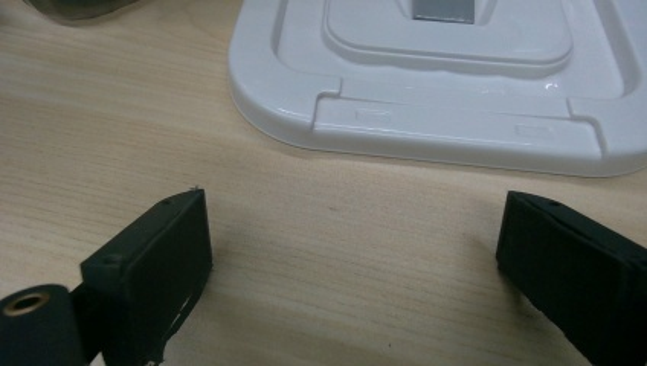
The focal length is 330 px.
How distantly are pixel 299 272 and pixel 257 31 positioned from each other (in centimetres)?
9.3

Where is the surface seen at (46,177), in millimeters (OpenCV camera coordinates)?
(-95, -2, 114)

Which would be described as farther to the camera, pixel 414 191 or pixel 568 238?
pixel 414 191

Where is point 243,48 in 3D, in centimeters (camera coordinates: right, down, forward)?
(-2.9, -5.1, 12.4)

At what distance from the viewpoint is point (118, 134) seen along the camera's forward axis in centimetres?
12.2

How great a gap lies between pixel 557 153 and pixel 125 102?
0.515 ft

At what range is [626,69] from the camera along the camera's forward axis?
0.13 m

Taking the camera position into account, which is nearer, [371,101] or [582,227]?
[582,227]

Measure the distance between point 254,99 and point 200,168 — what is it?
0.099 ft

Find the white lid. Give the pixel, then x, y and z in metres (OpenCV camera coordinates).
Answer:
(435, 115), at (0.038, -0.023, 0.112)

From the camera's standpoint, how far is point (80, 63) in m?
0.14

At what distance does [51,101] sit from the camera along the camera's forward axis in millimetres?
130

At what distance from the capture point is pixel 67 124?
0.12 m

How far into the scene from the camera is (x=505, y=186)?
0.11 metres

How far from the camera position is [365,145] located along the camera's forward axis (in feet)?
0.37

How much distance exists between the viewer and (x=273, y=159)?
117 millimetres

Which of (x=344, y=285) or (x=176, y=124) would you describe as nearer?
(x=344, y=285)

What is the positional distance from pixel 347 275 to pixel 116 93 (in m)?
0.12
